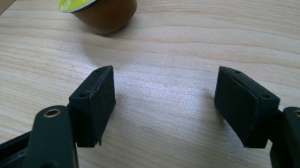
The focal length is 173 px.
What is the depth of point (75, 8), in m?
0.094
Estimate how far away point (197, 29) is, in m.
0.135
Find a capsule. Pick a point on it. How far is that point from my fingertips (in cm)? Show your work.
Where the fingertips would meet: at (164, 82), depth ~ 11.2 cm
Capsule: at (100, 3), depth ~ 9.5 cm
Forward = object depth - fingertip depth = 9.5 - 11.2 = -1.7 cm
Right of the fingertips ~ -3.7 cm
Down from the fingertips ~ -4.5 cm
Straight-line distance = sqrt(forward**2 + right**2 + down**2) = sqrt((-1.7)**2 + (-3.7)**2 + (-4.5)**2) = 6.1 cm
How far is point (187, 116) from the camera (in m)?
0.101
